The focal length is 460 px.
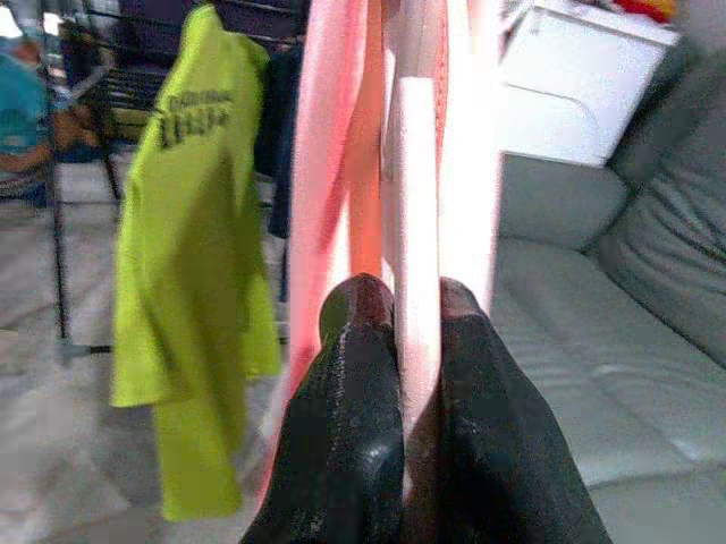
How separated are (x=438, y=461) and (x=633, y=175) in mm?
1133

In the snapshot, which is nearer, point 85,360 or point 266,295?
point 266,295

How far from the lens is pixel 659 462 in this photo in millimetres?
526

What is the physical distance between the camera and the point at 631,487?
48.5 centimetres

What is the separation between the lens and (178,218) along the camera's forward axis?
0.442 m

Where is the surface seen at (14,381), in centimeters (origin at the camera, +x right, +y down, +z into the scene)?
(-70.1, 22.5, 91.3)

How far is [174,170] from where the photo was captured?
0.427m

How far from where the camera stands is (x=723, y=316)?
78.1 cm

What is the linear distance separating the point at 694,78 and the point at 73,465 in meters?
1.459

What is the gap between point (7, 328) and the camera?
102.0cm

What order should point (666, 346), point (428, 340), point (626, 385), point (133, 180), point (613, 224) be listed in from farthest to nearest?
point (613, 224), point (666, 346), point (626, 385), point (133, 180), point (428, 340)

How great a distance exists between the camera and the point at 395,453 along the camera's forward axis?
0.183 ft

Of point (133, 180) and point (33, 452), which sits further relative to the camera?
point (33, 452)

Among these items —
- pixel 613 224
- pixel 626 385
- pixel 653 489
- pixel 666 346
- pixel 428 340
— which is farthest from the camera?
pixel 613 224

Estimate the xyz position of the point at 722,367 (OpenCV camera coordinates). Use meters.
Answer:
(0.595, 0.164, 0.759)

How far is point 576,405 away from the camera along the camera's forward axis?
56.7 cm

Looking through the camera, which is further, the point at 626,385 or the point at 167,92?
the point at 626,385

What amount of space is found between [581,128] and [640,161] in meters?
0.161

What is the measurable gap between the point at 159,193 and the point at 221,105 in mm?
149

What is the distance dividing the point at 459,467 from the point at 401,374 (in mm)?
14

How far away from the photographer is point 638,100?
987 millimetres

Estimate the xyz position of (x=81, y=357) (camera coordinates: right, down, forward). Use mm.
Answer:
(-613, 192, 986)

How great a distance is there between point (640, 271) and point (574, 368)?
354mm
